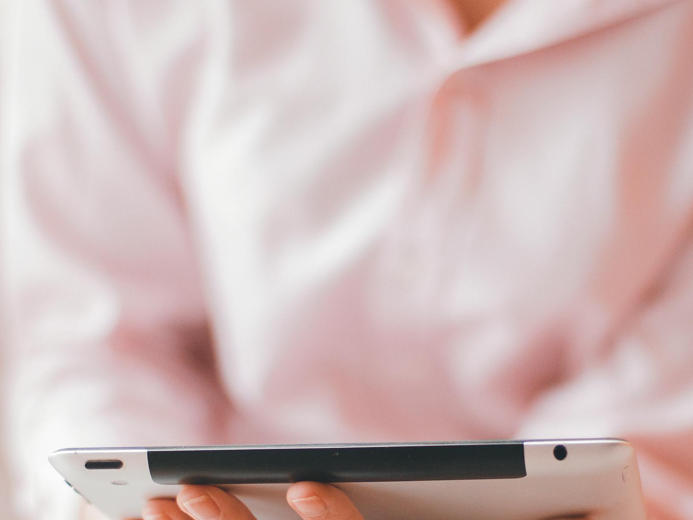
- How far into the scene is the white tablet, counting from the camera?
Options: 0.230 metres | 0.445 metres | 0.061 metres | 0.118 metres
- 0.445 metres
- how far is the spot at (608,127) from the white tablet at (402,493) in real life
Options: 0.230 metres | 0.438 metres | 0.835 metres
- 0.230 metres
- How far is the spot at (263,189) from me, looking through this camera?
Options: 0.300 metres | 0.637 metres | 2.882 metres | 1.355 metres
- 0.637 metres
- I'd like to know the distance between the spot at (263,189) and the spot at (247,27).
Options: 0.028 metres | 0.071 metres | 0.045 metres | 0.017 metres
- 0.071 metres
